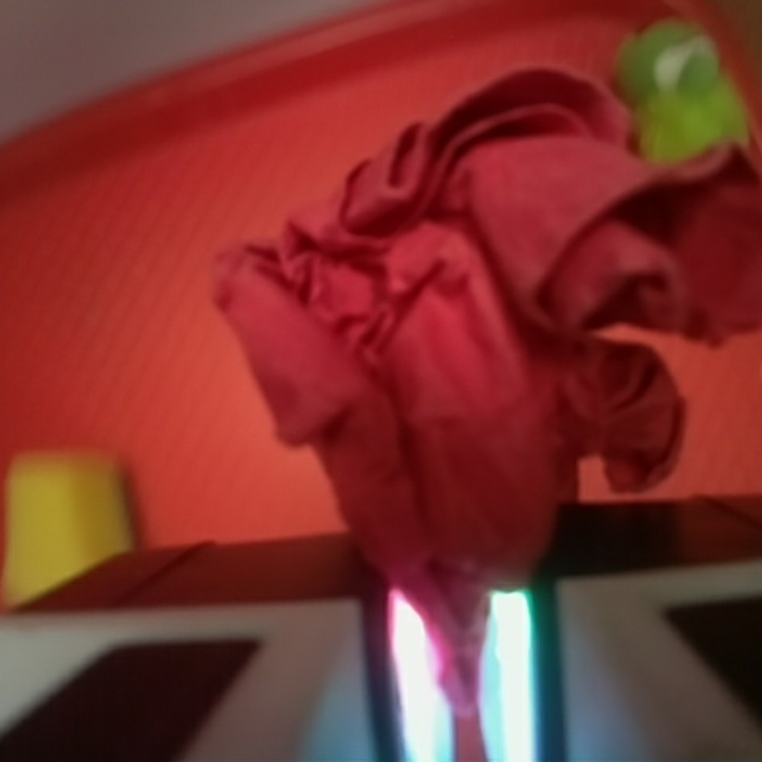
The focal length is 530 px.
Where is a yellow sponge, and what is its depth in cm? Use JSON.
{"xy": [65, 496], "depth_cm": 15.7}
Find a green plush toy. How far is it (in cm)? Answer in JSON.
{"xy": [677, 88], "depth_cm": 16.7}
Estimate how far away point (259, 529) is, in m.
0.185
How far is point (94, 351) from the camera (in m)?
0.186
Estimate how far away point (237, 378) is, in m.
0.188
